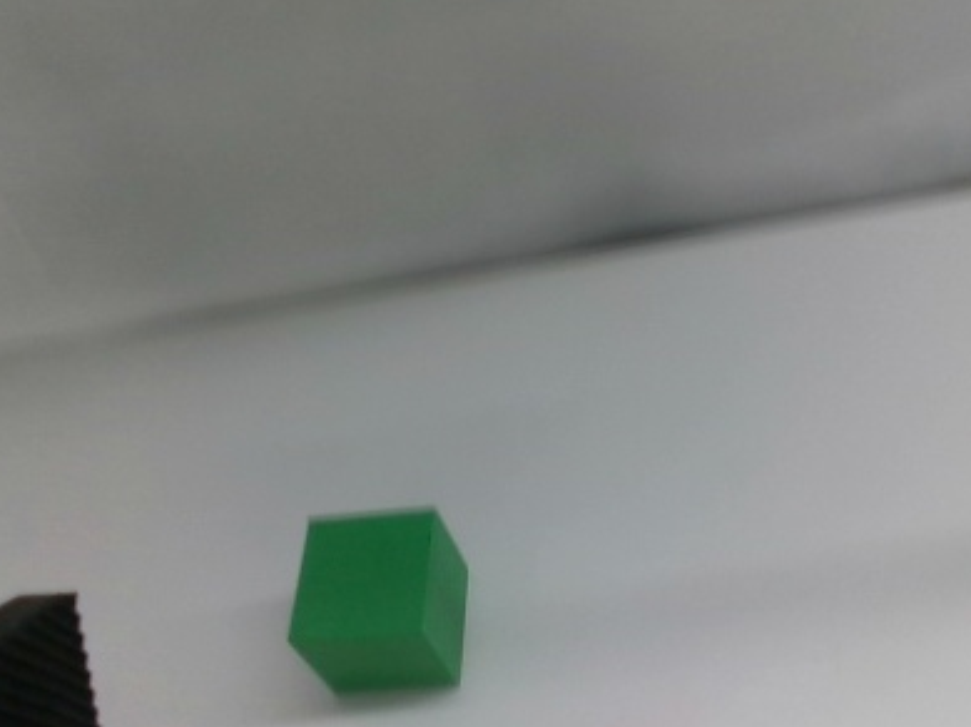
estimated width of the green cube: 6.8 cm.
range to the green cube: 39.7 cm.
